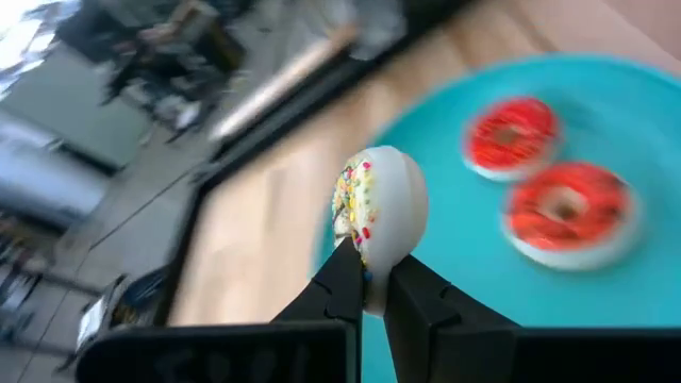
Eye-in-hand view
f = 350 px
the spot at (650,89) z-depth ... 14.6cm
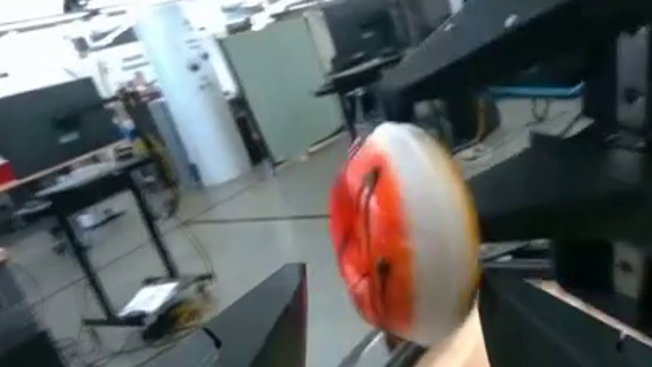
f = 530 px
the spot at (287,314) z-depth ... 8.2cm
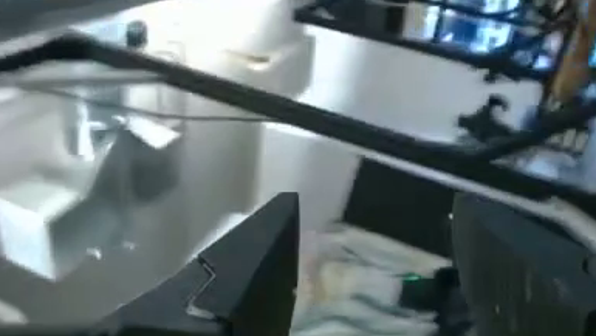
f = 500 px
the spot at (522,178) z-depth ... 74.4cm
